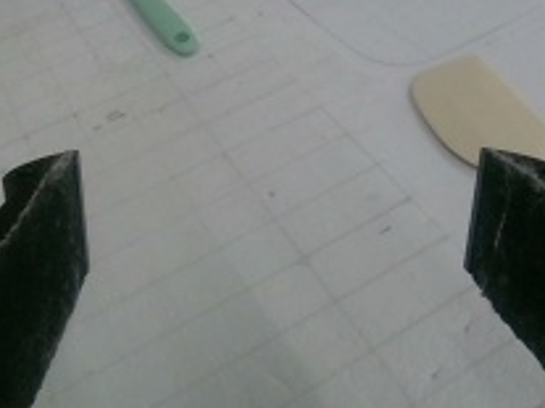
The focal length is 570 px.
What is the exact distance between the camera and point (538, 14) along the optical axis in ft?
0.92

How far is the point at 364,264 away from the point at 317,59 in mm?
110

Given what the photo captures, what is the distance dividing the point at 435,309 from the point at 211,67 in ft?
0.48

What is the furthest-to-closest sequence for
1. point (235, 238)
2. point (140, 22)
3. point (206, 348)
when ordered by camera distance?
point (140, 22)
point (235, 238)
point (206, 348)

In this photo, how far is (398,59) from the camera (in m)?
0.27

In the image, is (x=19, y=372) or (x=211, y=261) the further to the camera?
(x=211, y=261)

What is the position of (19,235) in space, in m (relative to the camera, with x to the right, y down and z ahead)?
(-0.035, 0.004, 0.076)

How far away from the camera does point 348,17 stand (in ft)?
0.93

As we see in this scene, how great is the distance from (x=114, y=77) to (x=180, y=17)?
53mm

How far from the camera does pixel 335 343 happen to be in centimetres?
18.8

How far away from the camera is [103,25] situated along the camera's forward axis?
29.0 centimetres

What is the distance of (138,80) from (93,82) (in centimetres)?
2.2

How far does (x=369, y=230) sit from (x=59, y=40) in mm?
188

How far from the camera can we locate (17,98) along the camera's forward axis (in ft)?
0.85

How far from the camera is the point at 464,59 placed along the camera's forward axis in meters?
0.26

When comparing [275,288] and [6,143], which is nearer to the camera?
[275,288]

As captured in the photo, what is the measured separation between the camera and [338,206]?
21.8 centimetres

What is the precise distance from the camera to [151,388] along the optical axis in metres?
0.18

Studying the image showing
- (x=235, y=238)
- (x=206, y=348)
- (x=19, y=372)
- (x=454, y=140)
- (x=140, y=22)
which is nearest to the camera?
(x=19, y=372)

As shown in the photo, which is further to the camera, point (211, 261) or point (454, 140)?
point (454, 140)

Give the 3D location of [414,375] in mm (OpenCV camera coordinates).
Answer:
(42, 52, 182)

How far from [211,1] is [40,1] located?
0.10 m

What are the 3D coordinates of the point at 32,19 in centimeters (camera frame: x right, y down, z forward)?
(-13.2, -10.1, 29.7)
